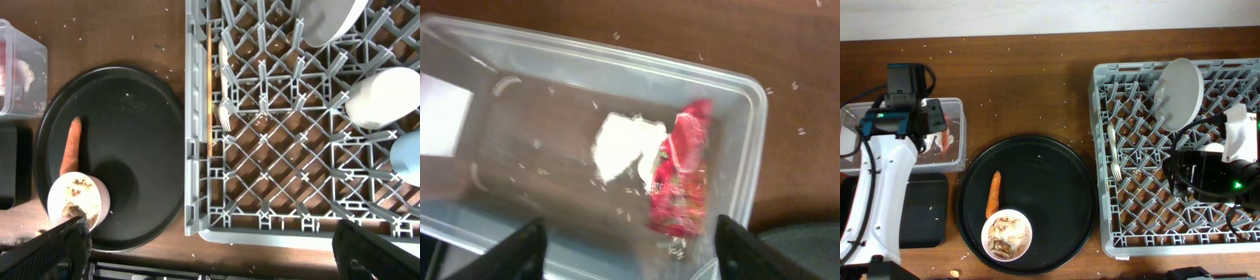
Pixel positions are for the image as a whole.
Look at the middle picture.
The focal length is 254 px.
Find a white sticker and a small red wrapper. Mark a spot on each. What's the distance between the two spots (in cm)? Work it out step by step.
White sticker: at (434, 123), depth ≈ 26.5 cm
Small red wrapper: at (683, 183), depth ≈ 28.4 cm
Gap across the image ≈ 27.5 cm
Depth gap = 28.4 - 26.5 = 1.9 cm
Distance = sqrt(gap across the image^2 + depth gap^2) = sqrt(27.5^2 + 1.9^2) = 27.6 cm
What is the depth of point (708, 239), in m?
0.27
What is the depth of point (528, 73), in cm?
33.6
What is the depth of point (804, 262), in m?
0.25
